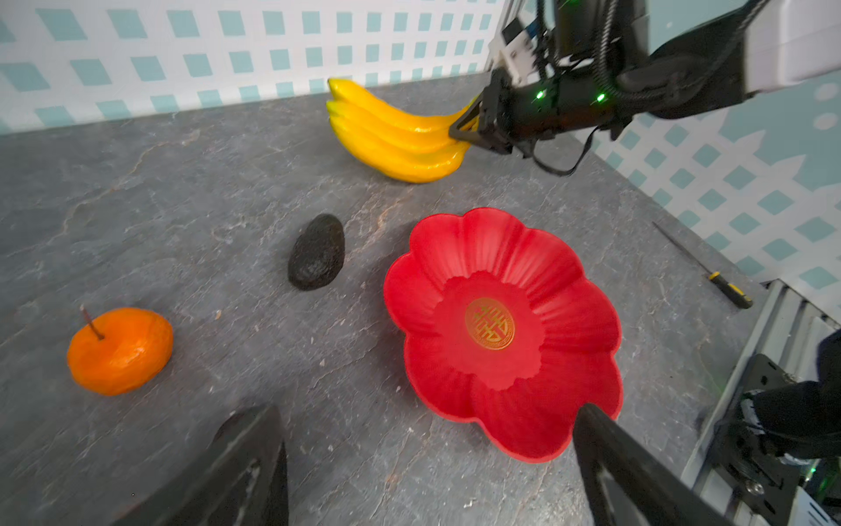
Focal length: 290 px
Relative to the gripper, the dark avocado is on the left.
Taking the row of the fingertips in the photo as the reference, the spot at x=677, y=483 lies below it.
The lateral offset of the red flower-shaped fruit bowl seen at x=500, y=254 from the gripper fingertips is 0.105 m to the right.
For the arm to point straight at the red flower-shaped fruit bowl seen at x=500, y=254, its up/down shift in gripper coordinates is 0.083 m down.
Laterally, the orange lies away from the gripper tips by 0.227 m to the left.
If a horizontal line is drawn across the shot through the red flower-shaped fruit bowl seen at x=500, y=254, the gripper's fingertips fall below it.
